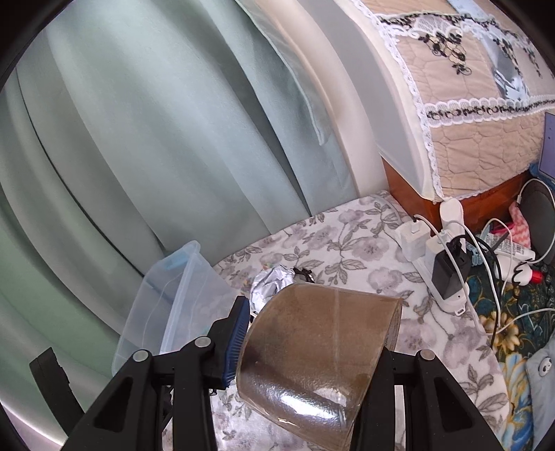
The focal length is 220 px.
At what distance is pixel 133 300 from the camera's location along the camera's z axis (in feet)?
1.475

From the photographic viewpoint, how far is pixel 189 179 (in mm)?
428

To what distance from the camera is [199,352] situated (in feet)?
0.224

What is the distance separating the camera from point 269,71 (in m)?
0.304

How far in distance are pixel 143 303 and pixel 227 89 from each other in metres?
0.490

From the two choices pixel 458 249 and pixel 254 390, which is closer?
pixel 254 390

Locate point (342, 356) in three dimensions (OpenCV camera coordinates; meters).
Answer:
(0.021, 0.042, 0.058)

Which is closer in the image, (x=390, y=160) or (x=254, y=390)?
(x=254, y=390)

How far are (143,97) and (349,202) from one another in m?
0.530

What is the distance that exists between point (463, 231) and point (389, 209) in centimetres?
21.6

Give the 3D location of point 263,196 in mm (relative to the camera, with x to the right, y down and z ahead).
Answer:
(-32, -63, 471)

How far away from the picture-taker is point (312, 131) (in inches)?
15.65

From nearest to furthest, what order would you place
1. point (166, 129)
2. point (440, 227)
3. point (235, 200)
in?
point (440, 227)
point (166, 129)
point (235, 200)

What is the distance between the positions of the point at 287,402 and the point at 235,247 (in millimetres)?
540

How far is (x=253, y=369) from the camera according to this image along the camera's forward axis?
0.070 metres

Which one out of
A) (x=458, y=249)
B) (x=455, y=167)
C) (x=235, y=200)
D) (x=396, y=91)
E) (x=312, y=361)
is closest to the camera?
(x=312, y=361)

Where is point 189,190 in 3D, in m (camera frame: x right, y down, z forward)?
(-0.193, -0.079, 0.442)

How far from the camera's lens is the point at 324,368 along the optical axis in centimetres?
5.8

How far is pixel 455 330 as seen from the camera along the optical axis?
0.189 m

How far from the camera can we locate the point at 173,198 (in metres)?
0.440

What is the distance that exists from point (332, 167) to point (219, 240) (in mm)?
337

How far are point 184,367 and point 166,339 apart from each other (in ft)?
0.810
